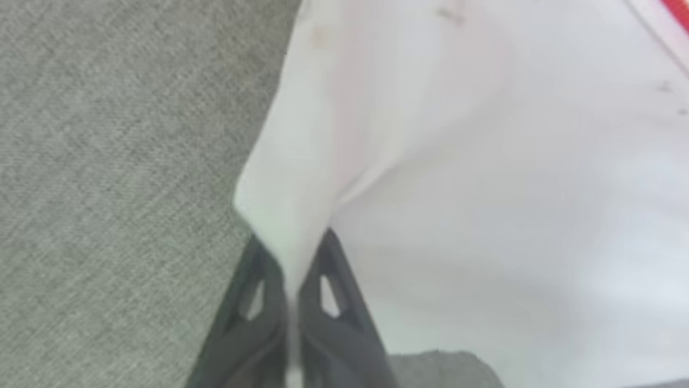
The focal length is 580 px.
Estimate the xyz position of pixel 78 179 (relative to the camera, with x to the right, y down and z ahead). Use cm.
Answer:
(-6.3, -0.3, 13.5)

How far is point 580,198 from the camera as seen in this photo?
0.410ft

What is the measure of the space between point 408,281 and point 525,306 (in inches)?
1.06

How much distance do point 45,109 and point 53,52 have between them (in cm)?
1.3

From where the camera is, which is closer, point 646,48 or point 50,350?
point 646,48

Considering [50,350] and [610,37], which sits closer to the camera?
[610,37]

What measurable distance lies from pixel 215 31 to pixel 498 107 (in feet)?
0.209

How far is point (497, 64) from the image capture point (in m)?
0.122

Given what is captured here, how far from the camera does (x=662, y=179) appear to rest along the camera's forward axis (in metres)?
0.123

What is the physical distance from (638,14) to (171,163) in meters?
0.105

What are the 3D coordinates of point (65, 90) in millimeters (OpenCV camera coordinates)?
(-65, -24, 132)

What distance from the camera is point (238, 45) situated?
0.418 feet

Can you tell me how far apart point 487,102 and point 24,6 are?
0.351 feet

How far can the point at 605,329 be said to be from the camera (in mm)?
132

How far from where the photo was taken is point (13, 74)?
0.434 ft

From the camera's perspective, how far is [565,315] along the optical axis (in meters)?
0.131

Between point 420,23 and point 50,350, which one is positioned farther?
point 50,350

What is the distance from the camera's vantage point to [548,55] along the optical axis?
0.122 metres

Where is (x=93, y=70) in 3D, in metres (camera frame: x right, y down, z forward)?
(-0.058, -0.028, 0.131)

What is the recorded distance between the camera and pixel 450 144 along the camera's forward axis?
0.124 m

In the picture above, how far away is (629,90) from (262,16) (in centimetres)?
7.9
